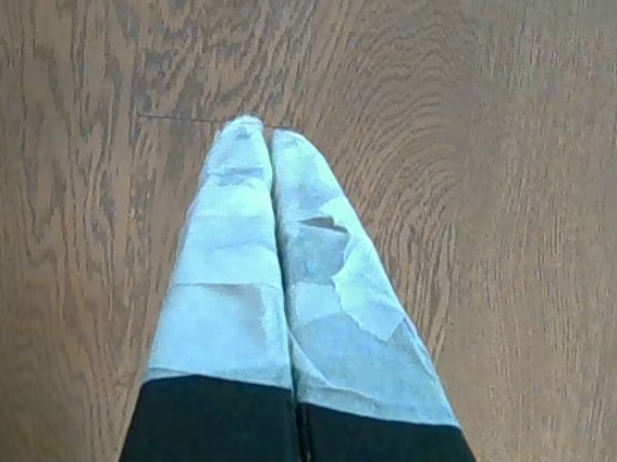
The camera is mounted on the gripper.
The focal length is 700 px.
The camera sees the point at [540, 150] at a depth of 57.8 centimeters.
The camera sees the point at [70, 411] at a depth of 54.5 centimeters.
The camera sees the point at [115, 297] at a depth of 53.7 centimeters.
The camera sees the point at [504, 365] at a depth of 60.2 centimeters.
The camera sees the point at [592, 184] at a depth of 59.1 centimeters.
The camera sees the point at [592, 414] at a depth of 62.5 centimeters.
